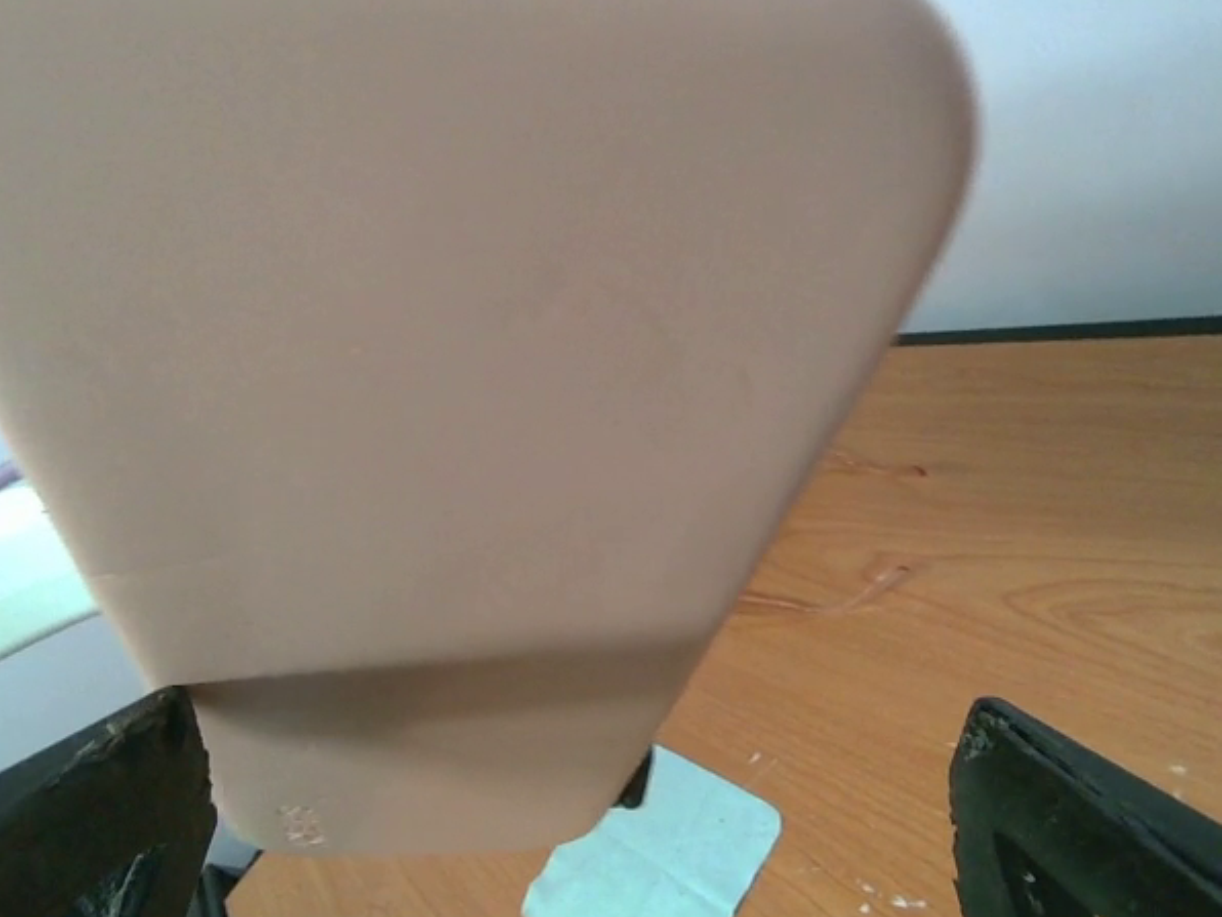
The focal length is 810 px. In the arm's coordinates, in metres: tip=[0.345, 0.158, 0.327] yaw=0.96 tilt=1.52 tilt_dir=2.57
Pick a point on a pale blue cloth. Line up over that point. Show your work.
Pale blue cloth: pixel (659, 876)
Going straight down, the gripper lands at: (577, 725)
Gap right in the image ≈ -0.179 m, ignoring height (the point only appears right of the landing spot because of the viewpoint)
Gap up in the image ≈ 0.197 m, ignoring height (the point only appears below the landing spot because of the viewpoint)
Image right, in the arm's axes = (cos(yaw), sin(yaw)) = (cos(0.96), sin(0.96)) = (0.574, 0.819)
Image up, in the arm's axes = (-sin(yaw), cos(yaw)) = (-0.819, 0.574)
Move = gap right · image right + gap up · image up = -0.179 · (0.574, 0.819) + 0.197 · (-0.819, 0.574) = (-0.264, -0.034) m
New position = tip + move = (0.345, 0.158) + (-0.264, -0.034) = (0.081, 0.124) m
Length of the move = √((-0.264)² + (-0.034)²) = 0.266 m
Already lined up (within 0.02 m)? 0.266 ≥ 0.02, so no
